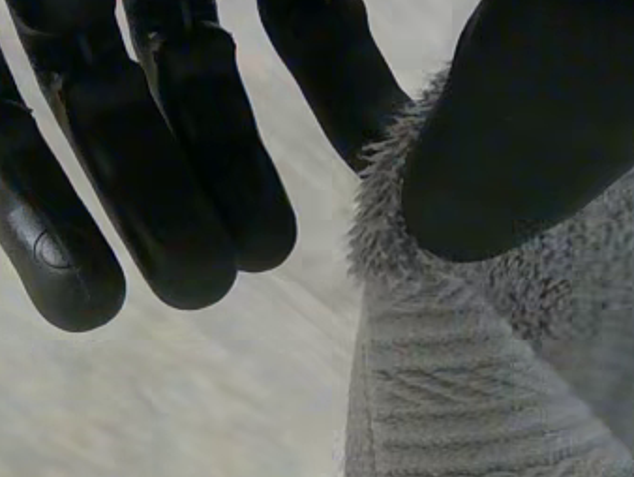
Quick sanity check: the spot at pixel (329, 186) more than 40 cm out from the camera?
Yes
